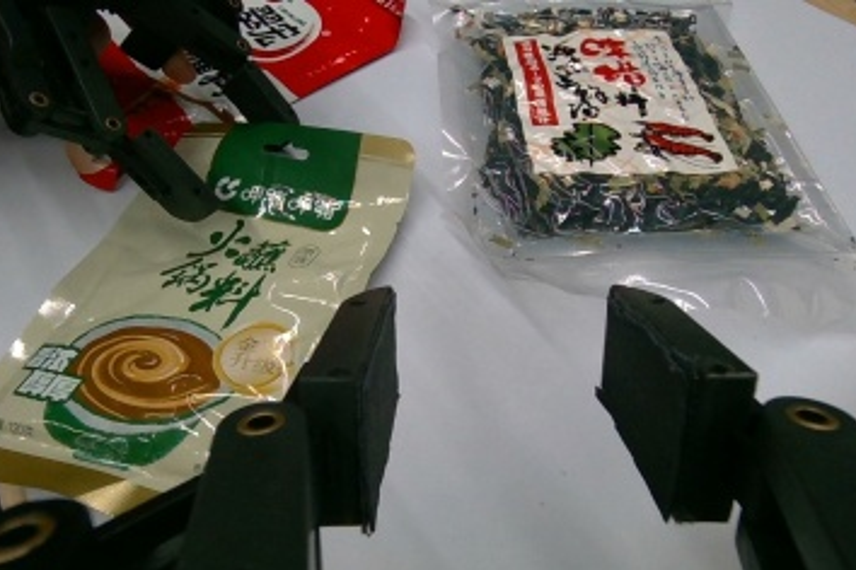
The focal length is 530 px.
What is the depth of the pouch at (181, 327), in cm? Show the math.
Physical size ≈ 18.0 cm
Endpoints: (43, 487), (352, 131)
Size in the image = √((352 − 43)² + (487 − 131)²) = 471 px
Depth = focal length × physical size / size in the image = 530 × 18.0 / 471 = 20.3 cm
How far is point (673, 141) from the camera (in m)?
0.256
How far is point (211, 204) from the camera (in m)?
0.218
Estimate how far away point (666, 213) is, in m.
0.233
